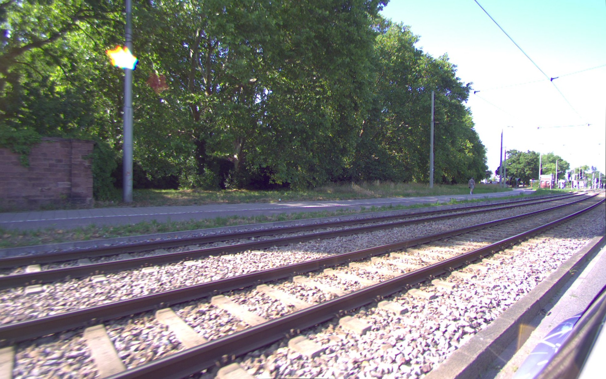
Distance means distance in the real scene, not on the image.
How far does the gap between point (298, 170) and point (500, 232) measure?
1542 centimetres

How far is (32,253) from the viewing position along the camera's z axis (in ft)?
19.2

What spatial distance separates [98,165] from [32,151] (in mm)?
1858

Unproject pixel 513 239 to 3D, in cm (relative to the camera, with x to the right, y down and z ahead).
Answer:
(490, 118, 718)

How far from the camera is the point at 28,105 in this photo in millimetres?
11278

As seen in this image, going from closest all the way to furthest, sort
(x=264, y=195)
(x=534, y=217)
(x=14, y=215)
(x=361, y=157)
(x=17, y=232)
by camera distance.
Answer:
(x=17, y=232)
(x=14, y=215)
(x=534, y=217)
(x=264, y=195)
(x=361, y=157)

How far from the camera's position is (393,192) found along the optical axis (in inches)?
957

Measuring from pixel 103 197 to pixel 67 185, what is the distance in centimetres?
137

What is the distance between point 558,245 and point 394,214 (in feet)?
22.9

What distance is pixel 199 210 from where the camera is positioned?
1130 centimetres

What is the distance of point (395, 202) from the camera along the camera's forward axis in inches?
671

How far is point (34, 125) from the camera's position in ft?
37.6

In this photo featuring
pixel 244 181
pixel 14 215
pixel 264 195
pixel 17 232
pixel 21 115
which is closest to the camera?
pixel 17 232

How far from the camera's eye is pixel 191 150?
55.9ft

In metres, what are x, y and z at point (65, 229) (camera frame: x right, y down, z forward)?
(-5.17, 0.93, 6.93)

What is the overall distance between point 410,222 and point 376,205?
4073 millimetres

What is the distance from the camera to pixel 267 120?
22.7 m

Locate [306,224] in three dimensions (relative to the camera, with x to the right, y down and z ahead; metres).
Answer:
(0.24, 1.20, 10.16)

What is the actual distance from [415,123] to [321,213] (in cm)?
3285

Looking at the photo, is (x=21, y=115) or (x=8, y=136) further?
(x=21, y=115)

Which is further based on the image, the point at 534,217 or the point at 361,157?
the point at 361,157

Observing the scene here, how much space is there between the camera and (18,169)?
10.0 meters

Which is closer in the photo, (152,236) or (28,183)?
(152,236)
